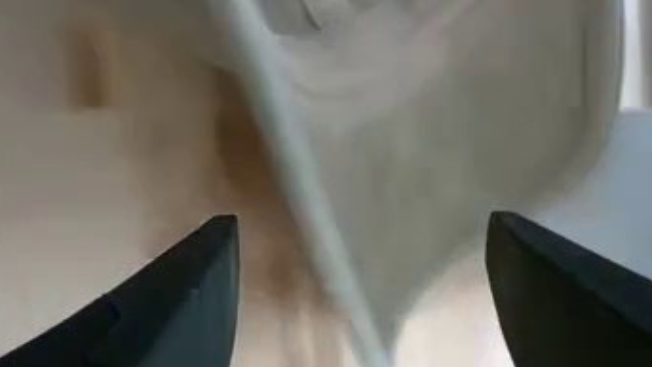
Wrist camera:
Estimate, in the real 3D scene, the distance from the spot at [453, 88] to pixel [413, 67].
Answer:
approx. 0.8 in
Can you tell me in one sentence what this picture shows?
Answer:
Two dark gripper fingers reach in from the bottom corners in front of a blurry, pale greyish-beige object with a light edge, with tan and brown patches to its left.
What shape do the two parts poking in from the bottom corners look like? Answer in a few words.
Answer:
Roughly triangular, tapering upward
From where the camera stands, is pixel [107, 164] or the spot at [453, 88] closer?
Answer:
pixel [107, 164]
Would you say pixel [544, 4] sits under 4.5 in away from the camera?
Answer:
no
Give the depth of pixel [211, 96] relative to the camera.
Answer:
approx. 6.7 in
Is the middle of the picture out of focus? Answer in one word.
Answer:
Yes
